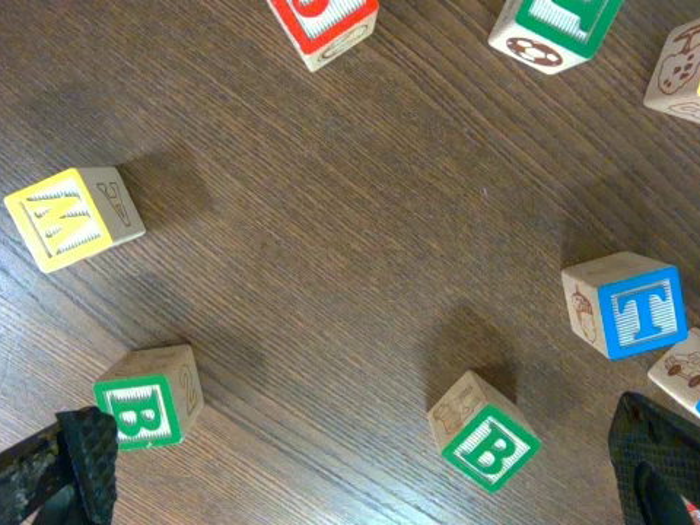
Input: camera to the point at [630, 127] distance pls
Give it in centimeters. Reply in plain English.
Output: The distance between the lens and the point at [630, 127] is 19.2 cm.
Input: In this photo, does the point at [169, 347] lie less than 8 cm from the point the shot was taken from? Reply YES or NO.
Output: NO
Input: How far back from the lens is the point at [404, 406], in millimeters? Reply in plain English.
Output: Seen from the camera, the point at [404, 406] lies at a depth of 216 mm.
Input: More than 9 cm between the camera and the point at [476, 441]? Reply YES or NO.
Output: YES
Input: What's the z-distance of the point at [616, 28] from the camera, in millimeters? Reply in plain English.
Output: The point at [616, 28] appears at a camera distance of 185 mm.
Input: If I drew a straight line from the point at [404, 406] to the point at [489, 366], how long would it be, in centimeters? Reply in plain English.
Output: Between the point at [404, 406] and the point at [489, 366], the distance is 4.2 cm.
